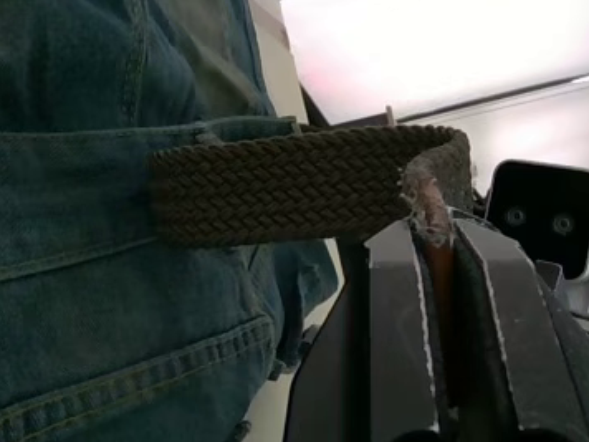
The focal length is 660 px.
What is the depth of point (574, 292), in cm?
24.3
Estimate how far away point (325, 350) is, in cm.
7.0
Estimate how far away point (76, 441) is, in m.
0.176
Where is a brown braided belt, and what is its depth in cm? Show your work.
Location: (341, 181)
Edges: (309, 129), (312, 236)
Size in pixels = √((312 − 309)² + (236 − 129)²) = 107 px
True size ≈ 3.3 cm
Depth = focal length × true size / size in pixels = 660 × 3.3 / 107 = 20.4 cm
